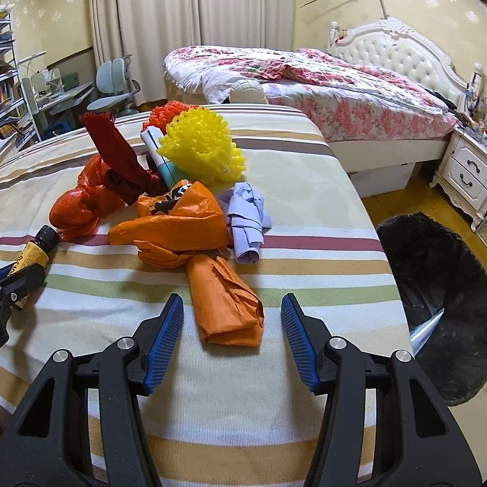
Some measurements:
Prompt: Could you check which is nearer to the camera, the orange paper seen at [229, 311] or the lilac paper seen at [241, 203]? Answer in a sentence.
Response: From the camera's viewpoint, the closer of the orange paper seen at [229, 311] and the lilac paper seen at [241, 203] is the orange paper.

Prompt: Could you check which is nearer to the camera, the orange bag seen at [77, 212] or the black-lined trash bin seen at [422, 274]? Answer in a sentence.
Response: From the camera's viewpoint, the closer of the orange bag seen at [77, 212] and the black-lined trash bin seen at [422, 274] is the orange bag.

Prompt: Tell me if the orange paper seen at [229, 311] is wider than 1 centimetre. Write 1 for yes and 0 for no.
Response: 1

